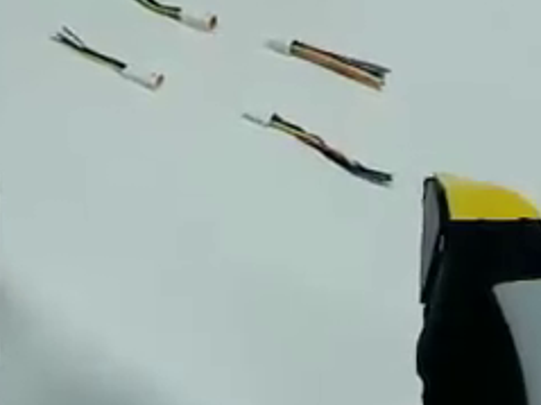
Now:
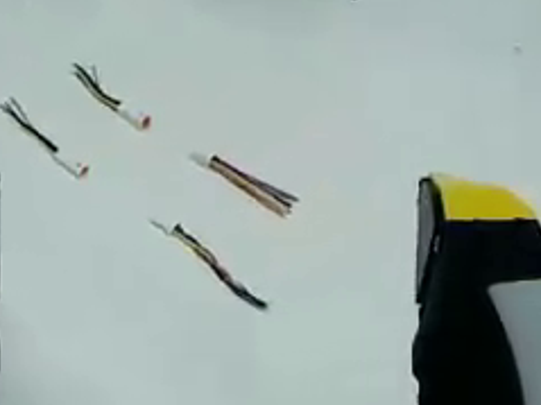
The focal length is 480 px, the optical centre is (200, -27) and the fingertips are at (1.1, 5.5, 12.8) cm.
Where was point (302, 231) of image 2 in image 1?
[401, 99]
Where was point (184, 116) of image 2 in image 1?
[249, 11]
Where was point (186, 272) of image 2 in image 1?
[291, 158]
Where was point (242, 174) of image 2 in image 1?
[328, 53]
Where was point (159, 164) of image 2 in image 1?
[235, 59]
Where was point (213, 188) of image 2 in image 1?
[300, 72]
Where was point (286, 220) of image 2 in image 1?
[382, 91]
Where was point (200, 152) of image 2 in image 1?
[277, 40]
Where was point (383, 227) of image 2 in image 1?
[479, 85]
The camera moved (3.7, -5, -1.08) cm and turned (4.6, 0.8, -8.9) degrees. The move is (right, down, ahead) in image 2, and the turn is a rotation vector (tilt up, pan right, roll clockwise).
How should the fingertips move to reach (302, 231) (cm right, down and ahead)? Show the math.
Match in image 1: (401, 99)
Lens distortion: significant, but it mostly cancels in the depth
With the camera's turn undone = (401, 99) rotated by (-4.6, -0.8, 8.9) degrees = (373, 170)
Parallax in x = 373 - 302 = 71 px
Pixels from centre = 373 - 200 = 173 px
Depth = (focal length × move right - pixels from centre × move ahead) / parallax = (480 × 3.7 - 173 × (-1.08)) / 71 = (1776 - (-186.84)) / 71 = 1962.84 / 71 = 27.6 cm
Right of the camera ≈ 6.7 cm
Down from the camera ≈ 16.9 cm
From the fingertips = (right, down, depth) - fingertips = (6.7, 16.9, 27.6) - (1.1, 5.5, 12.8) = (5.6, 11.4, 14.8) cm
Between the fingers? no
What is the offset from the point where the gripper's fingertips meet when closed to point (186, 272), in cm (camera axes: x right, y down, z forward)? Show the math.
Match in image 1: (291, 158)
Lens distortion: too large to triangulate
Estimated depth ≈ 24.1 cm
Right of the camera ≈ -0.8 cm
Down from the camera ≈ 17.5 cm
From the fingertips = (right, down, depth) - fingertips = (-0.8, 17.5, 24.1) - (1.1, 5.5, 12.8) = (-1.9, 12.0, 11.3) cm
Between the fingers? no
